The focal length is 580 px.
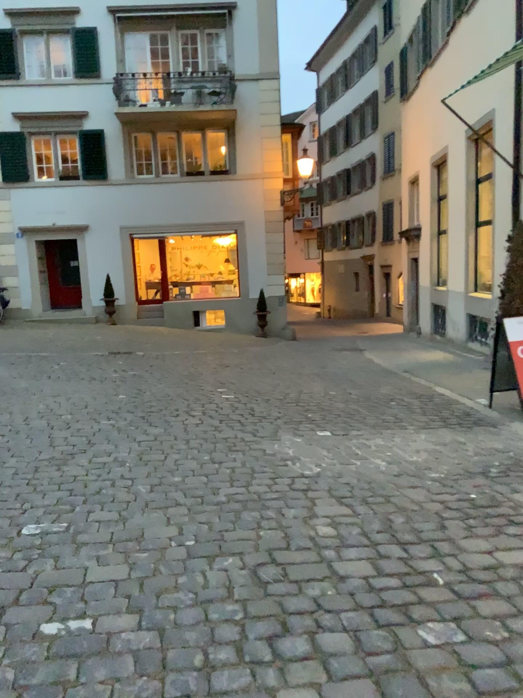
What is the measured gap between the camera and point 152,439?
15.4 ft

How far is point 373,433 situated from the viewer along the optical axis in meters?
4.97

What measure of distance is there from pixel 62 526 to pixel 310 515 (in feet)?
4.36

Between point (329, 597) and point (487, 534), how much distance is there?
1.11 metres

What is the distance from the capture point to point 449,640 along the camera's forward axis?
207cm

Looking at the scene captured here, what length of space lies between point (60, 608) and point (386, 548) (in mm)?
1507

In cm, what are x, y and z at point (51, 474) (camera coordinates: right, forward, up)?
(-138, 381, -88)

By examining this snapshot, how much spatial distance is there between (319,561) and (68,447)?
8.13 feet

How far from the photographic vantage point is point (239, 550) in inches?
108

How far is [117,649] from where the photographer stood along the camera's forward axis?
6.60 ft

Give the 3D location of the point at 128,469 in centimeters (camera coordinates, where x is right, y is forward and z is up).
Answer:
(-91, 394, -87)

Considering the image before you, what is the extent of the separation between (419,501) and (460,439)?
159 cm

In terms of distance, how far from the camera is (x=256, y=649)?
2.01 meters

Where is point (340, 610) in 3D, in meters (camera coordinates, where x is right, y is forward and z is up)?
(0.31, 2.25, -1.05)

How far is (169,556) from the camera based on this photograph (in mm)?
2703

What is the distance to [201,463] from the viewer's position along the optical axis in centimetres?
409

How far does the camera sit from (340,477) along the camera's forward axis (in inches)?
151
